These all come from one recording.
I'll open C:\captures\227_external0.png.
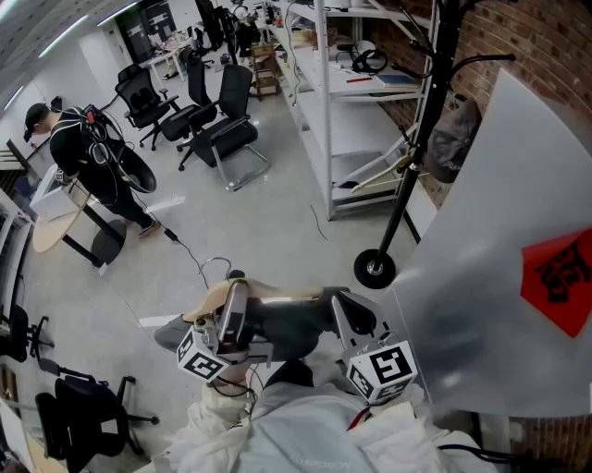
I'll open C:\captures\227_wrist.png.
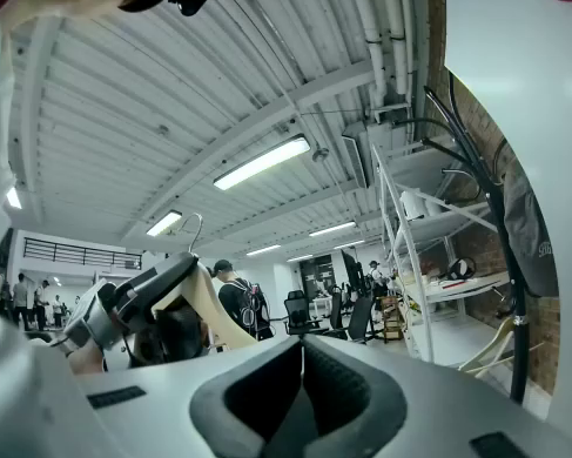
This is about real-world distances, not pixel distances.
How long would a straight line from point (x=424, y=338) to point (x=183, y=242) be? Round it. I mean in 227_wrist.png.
5.1 m.
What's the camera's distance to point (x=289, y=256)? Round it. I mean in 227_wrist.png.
4.4 m.
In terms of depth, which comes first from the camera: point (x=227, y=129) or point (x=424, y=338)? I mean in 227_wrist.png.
Point (x=424, y=338).
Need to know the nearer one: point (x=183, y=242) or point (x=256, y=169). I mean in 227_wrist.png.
Point (x=256, y=169).
